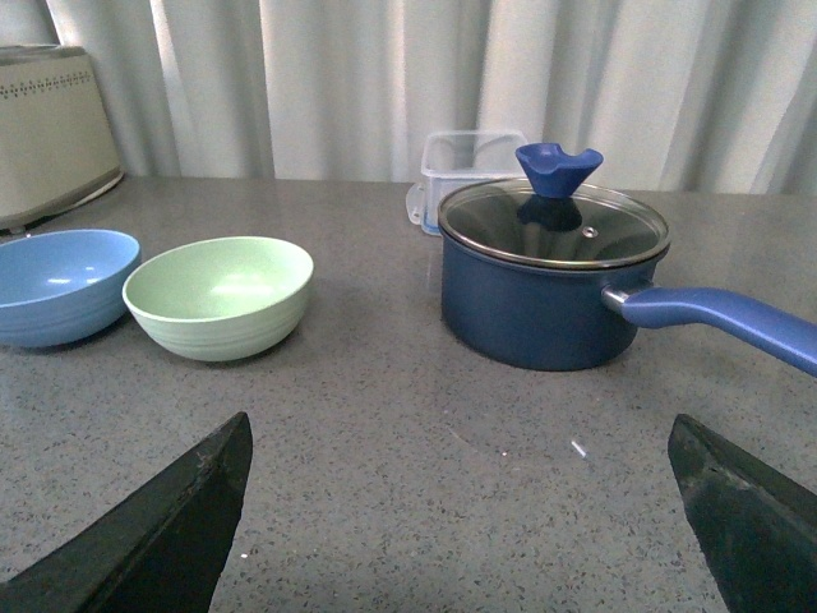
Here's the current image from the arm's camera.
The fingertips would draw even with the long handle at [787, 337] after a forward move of thirteen centimetres.
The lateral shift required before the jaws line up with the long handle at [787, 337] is seventeen centimetres right.
